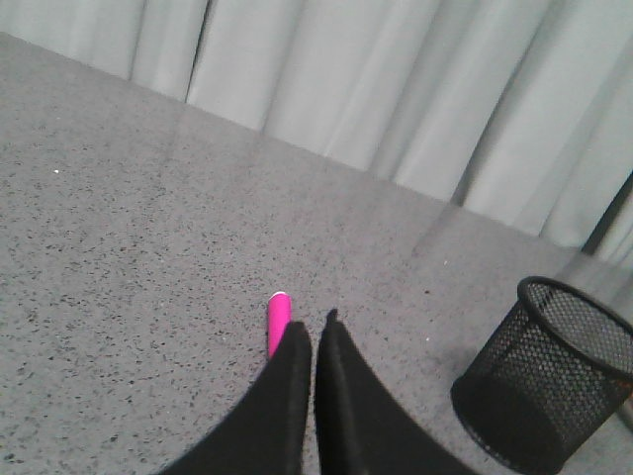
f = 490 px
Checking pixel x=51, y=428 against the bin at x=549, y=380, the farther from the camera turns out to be the bin at x=549, y=380.
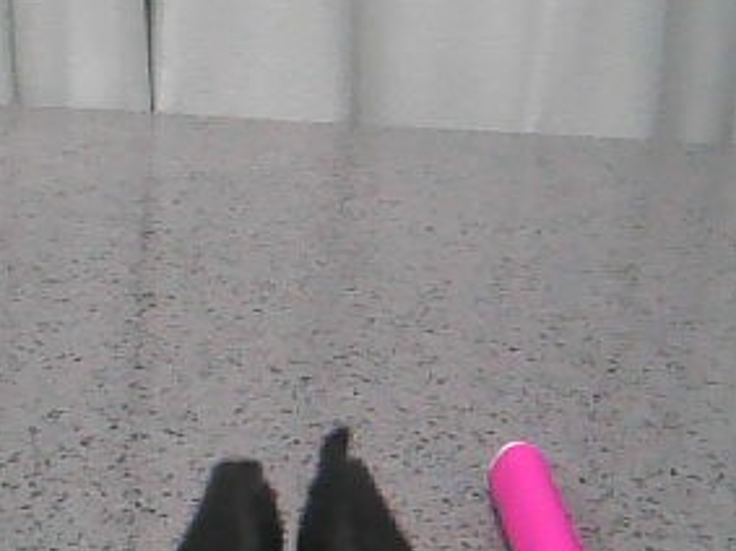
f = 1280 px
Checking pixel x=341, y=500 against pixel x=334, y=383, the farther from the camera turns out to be pixel x=334, y=383.
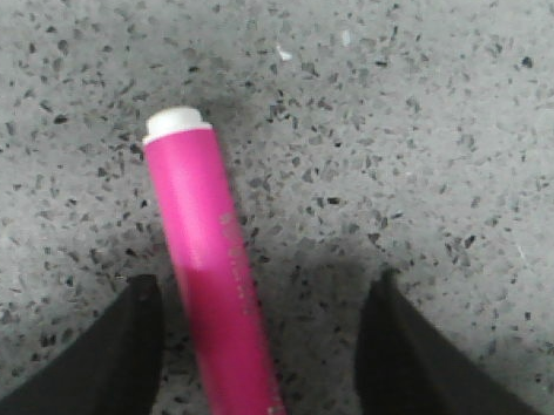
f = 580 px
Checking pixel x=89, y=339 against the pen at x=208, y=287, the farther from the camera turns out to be the pen at x=208, y=287.
